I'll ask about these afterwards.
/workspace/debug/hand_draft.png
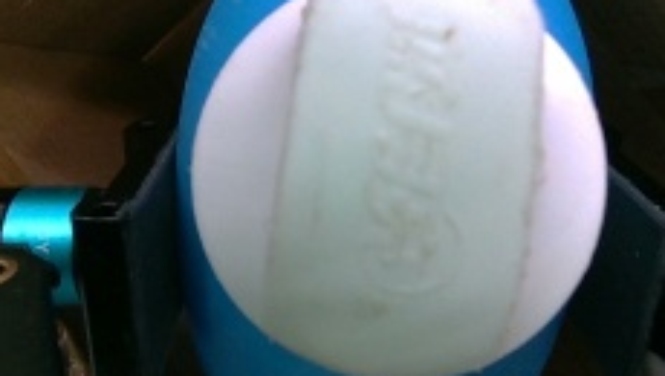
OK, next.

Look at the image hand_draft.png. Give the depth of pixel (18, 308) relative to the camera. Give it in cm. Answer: About 6.5 cm.
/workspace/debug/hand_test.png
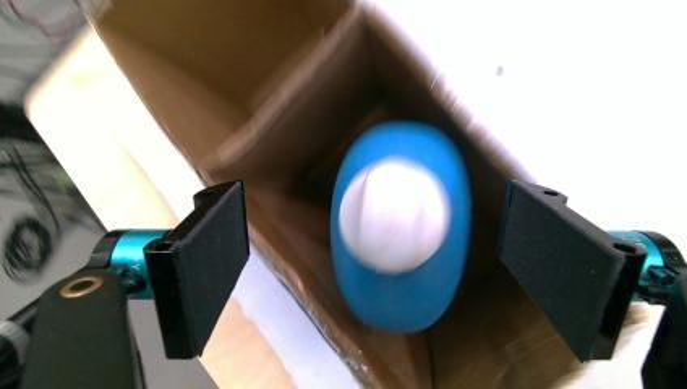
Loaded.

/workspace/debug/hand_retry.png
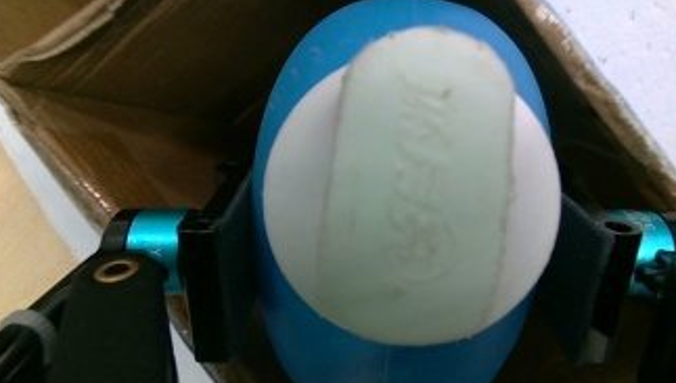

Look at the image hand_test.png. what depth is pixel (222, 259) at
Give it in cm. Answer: About 9.1 cm.
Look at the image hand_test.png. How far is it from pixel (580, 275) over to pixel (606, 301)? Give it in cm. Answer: About 0.7 cm.
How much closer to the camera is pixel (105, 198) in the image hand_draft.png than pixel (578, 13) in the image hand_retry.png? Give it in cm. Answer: 15.6 cm.
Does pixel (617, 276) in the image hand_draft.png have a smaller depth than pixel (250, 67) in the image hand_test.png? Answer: Yes.
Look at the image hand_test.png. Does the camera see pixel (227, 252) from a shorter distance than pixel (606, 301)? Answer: No.
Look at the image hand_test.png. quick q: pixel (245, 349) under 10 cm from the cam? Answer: No.
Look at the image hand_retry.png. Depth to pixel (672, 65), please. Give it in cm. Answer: About 23.2 cm.
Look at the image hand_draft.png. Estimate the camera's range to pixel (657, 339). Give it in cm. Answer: About 8.3 cm.
